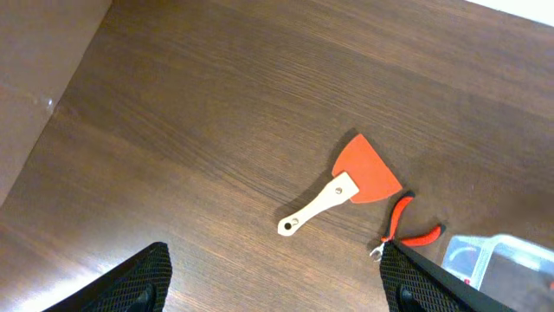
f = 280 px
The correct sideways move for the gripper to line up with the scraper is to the right.
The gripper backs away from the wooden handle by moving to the left.
